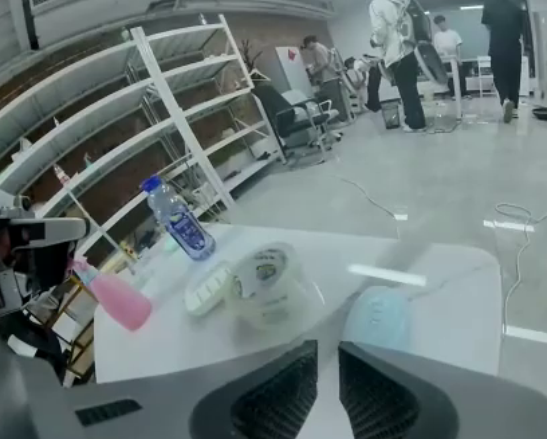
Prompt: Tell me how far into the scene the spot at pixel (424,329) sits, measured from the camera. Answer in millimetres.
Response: 132

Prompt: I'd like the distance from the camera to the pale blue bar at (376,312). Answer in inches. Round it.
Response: 6

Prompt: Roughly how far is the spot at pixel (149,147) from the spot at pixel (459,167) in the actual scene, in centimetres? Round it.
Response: 294

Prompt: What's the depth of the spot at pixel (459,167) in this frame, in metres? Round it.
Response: 0.97

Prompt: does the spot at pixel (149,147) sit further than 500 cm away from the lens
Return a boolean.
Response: False

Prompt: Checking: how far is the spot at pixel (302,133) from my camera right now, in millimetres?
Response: 3161

